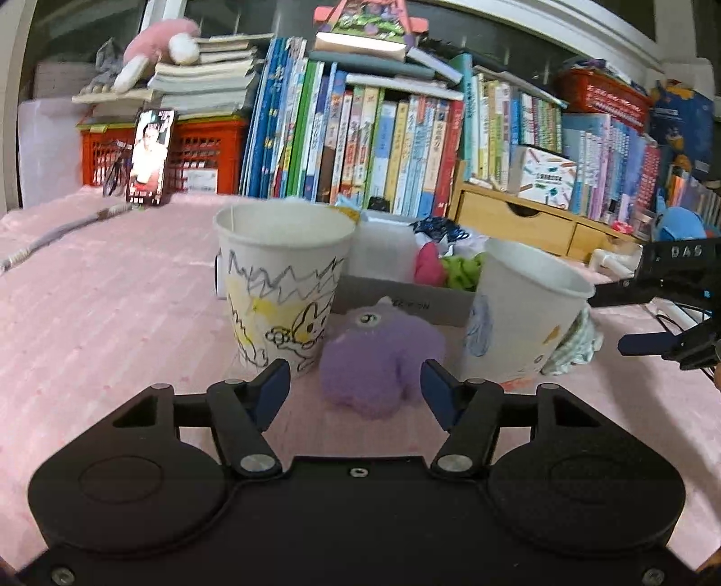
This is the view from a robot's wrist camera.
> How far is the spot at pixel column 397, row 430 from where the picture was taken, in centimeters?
16.6cm
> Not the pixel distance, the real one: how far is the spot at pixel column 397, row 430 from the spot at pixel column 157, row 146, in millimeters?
528mm
